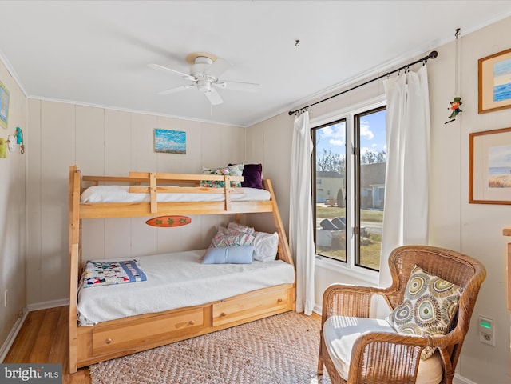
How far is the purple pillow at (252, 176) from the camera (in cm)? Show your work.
Edge pixels: (252, 164), (252, 188)
True size ≈ 30.4 cm
Size in pixels = 188 - 164 = 24 px
Focal length ≈ 290 px
Distance = focal length * true size / size in pixels = 290 * 30.4 / 24 = 367.3 cm
